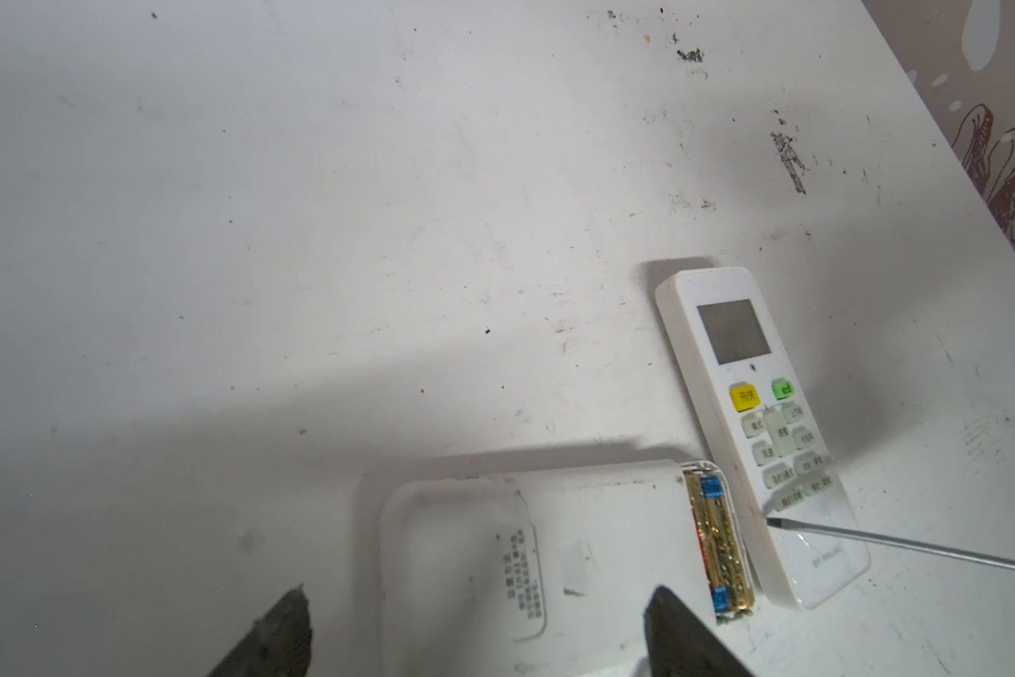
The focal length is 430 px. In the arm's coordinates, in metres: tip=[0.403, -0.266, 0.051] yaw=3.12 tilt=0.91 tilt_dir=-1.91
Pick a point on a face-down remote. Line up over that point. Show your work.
Face-down remote: at (528, 551)
Going straight down, the gripper lands at: (439, 600)
Error right in the picture ≈ 0.026 m
Error up in the picture ≈ 0.011 m
Picture right, in the arm's axes = (cos(yaw), sin(yaw)) = (cos(3.12), sin(3.12)) = (-1.000, 0.022)
Picture up, in the arm's axes = (-sin(yaw), cos(yaw)) = (-0.022, -1.000)
Move = error right × picture right + error up × picture up = 0.026 × (-1.000, 0.022) + 0.011 × (-0.022, -1.000) = (-0.026, -0.010) m
Goal = tip + move = (0.403, -0.266) + (-0.026, -0.010) = (0.377, -0.276) m
Length of the move = √((-0.026)² + (-0.010)²) = 0.028 m
Lined up before moving (within 0.02 m)? 0.028 ≥ 0.02, so no
